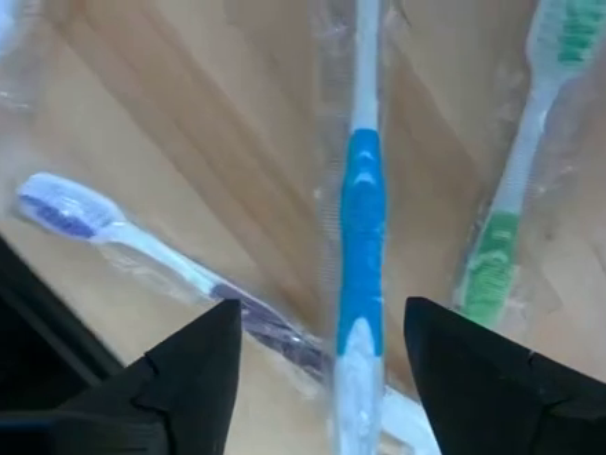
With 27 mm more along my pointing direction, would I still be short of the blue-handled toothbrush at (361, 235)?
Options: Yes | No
No
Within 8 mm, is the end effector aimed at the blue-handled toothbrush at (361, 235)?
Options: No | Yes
No
